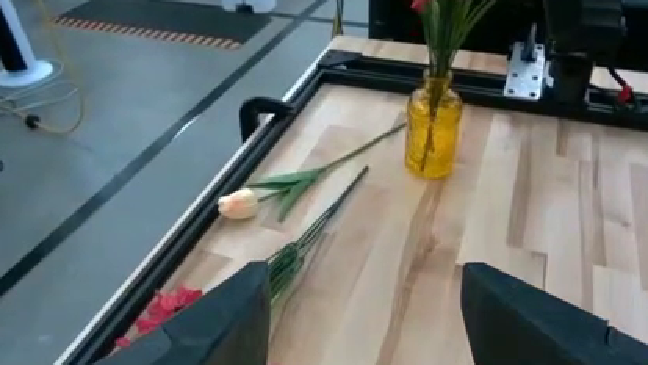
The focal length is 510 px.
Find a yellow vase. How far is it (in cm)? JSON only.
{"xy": [434, 102], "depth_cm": 58.0}
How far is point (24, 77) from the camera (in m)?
2.729
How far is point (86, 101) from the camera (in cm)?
255.0
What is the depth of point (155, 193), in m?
1.969
